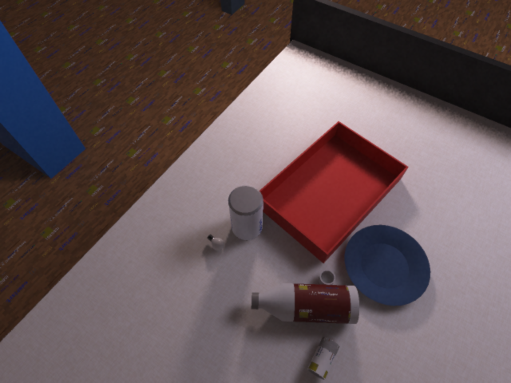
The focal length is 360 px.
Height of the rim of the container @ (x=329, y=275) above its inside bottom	0.6 inches
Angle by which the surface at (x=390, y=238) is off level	23°
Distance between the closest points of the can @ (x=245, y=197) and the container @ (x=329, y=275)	5.9 inches
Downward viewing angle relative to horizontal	59°
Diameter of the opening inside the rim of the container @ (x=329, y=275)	1.0 inches
